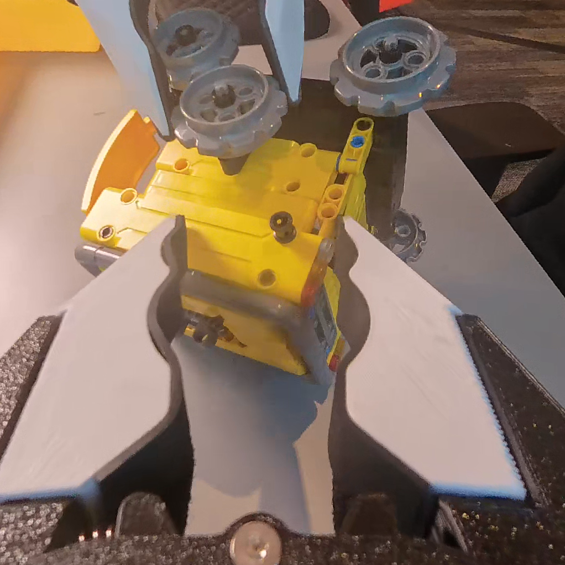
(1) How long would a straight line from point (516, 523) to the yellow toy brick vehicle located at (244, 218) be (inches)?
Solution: 4.4
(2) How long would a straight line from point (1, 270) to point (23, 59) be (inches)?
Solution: 10.1
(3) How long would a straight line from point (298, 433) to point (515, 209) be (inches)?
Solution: 10.5
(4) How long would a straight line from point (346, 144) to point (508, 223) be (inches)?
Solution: 8.8
